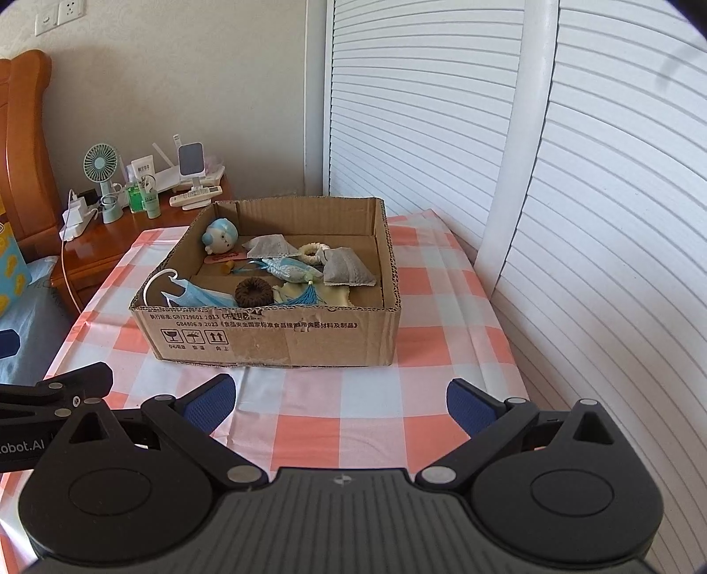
I'd like the distance from the camera to the checked tablecloth seen at (376,398). [cm]
=> 29.5
I'd like the distance from the camera to the spot at (249,188). [cm]
=> 103.7
I'd like the distance from the camera to the spot at (363,459). [cm]
=> 25.0
I'd like the distance from the camera to the spot at (151,180). [cm]
=> 64.2
I'd like the distance from the camera to the spot at (594,126). [cm]
=> 22.3
I'd like the distance from the camera to the spot at (229,55). [cm]
=> 71.9
What is the depth value of the spot at (330,123) in cm?
=> 92.4
